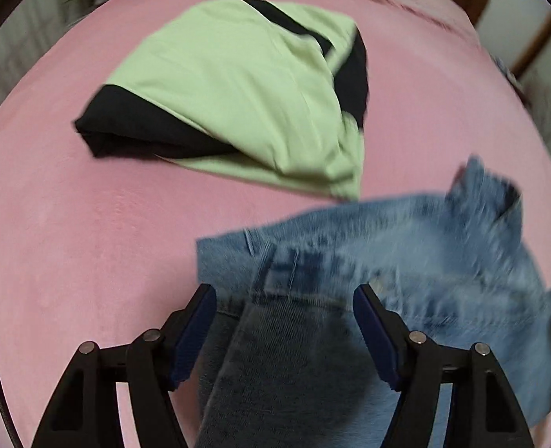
camera depth of point [126, 354] (centimeters):
6.1
the blue denim shirt at [420, 259] z distance from camera (centimeters):
18.6
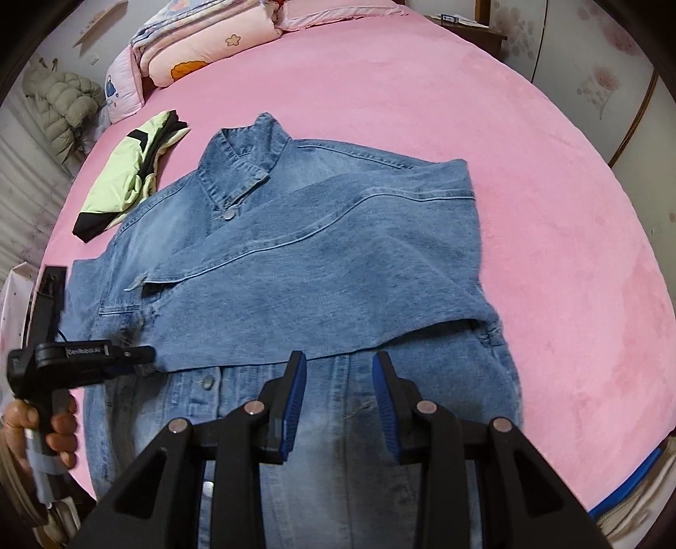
camera depth of the pink bed at [548, 211] (centimeters):
22.9
point [183, 410] z distance from camera (centimeters):
20.0
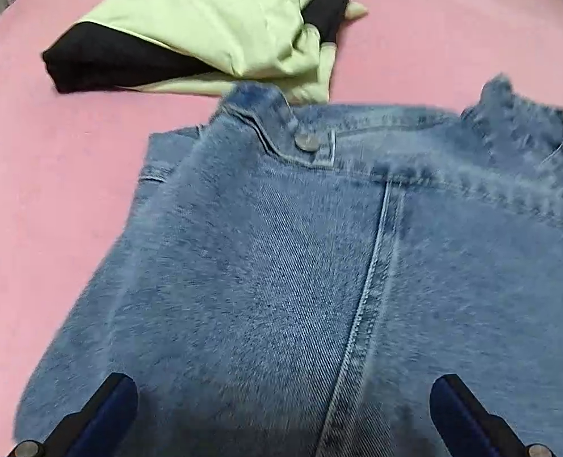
camera depth of point [351, 30] (centimeters):
34.5
point [193, 178] z distance from camera (centimeters):
18.1
